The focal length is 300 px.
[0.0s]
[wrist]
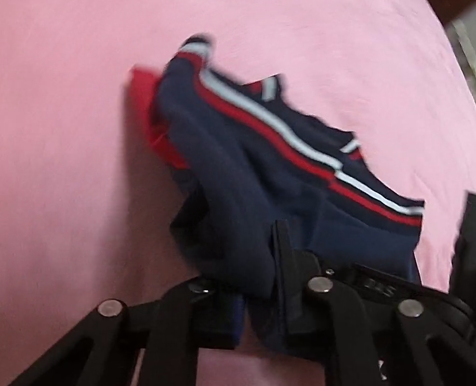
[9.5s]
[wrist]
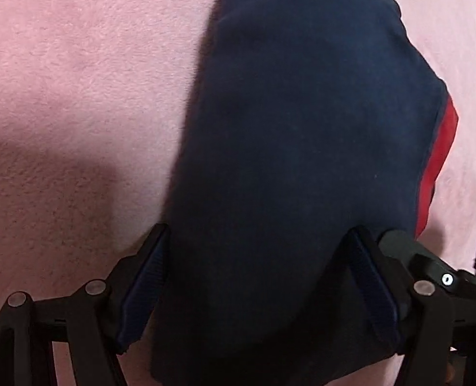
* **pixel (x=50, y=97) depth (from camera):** 88 millimeters
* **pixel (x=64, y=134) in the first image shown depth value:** 205 millimeters
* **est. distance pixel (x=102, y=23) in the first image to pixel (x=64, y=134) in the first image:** 130 millimeters
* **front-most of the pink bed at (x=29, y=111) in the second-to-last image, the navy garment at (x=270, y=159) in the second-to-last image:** the pink bed
